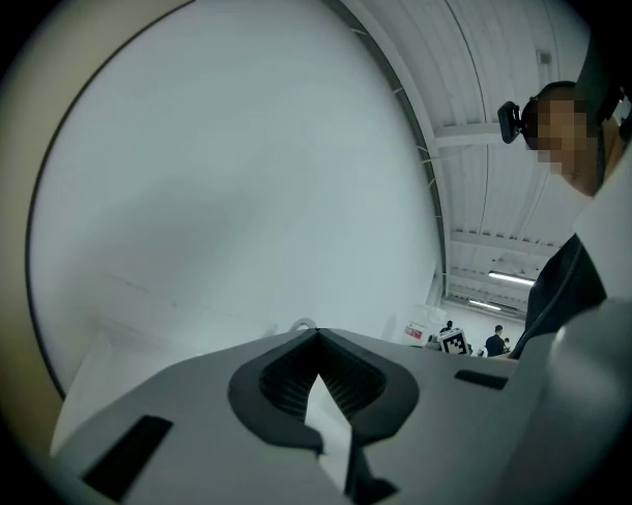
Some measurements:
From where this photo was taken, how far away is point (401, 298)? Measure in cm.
Roughly 137.4 cm.
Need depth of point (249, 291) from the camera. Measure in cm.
Roughly 44.0 cm.
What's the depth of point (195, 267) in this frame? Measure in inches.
Roughly 13.3 in.
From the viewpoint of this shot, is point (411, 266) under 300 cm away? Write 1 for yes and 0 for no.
1
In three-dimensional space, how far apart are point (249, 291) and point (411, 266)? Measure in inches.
Roughly 60.8 in.
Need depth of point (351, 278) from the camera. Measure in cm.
Roughly 76.9 cm.
